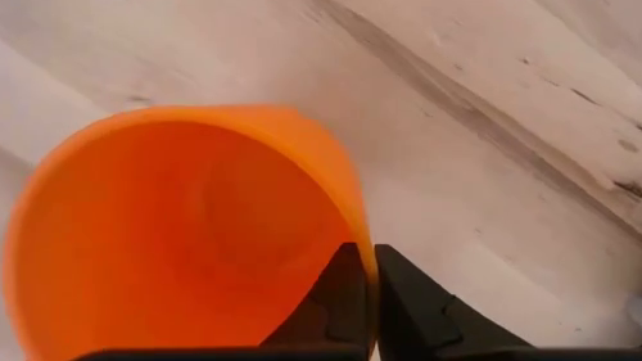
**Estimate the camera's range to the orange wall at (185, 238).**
0.154 metres.

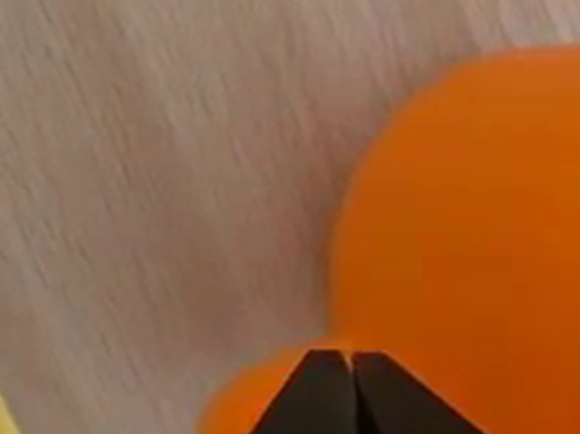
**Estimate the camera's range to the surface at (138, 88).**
0.167 metres.

